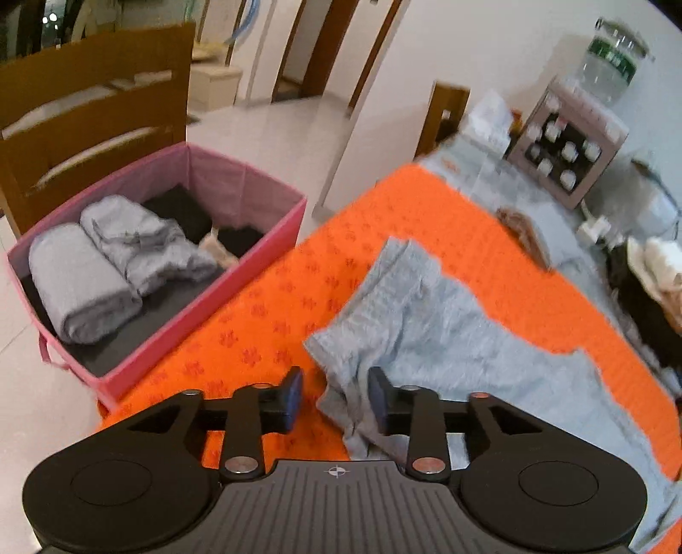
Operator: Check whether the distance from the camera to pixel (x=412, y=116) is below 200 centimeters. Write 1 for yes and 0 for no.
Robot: 1
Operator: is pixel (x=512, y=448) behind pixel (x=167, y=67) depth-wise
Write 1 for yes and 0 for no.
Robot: 0
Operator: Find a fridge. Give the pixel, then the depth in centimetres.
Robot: Fridge not visible.
